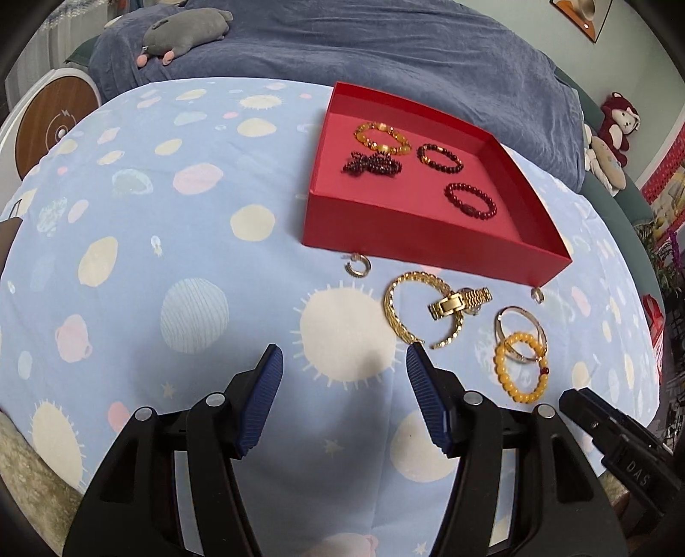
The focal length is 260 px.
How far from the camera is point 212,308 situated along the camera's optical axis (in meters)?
0.144

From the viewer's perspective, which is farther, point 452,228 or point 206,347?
point 452,228

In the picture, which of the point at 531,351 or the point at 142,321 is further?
the point at 531,351

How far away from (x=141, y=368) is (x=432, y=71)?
1.275m

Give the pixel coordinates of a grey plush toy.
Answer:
[184,30]

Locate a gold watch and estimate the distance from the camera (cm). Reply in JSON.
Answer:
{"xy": [450, 306], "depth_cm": 17.5}

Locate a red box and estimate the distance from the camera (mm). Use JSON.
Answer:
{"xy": [433, 253], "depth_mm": 183}

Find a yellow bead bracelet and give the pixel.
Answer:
[519,368]

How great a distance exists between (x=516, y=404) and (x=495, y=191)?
26.8 cm

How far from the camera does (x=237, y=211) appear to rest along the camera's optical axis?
0.186 m

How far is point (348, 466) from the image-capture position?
0.376 ft

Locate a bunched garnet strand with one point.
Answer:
(371,164)

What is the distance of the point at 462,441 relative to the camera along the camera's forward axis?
61mm

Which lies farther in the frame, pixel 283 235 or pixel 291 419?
pixel 283 235

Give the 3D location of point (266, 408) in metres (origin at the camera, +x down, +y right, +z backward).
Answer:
(0.051, -0.030, -0.091)

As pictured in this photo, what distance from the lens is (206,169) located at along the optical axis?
206mm

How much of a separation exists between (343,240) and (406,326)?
7.0cm

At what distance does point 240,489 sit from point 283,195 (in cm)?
20.7

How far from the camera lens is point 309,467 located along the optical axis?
11.1 cm

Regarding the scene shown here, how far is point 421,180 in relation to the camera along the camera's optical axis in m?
0.262

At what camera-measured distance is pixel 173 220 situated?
6.68 inches

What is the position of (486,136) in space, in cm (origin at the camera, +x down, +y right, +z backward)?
(-21.2, 21.5, -31.0)
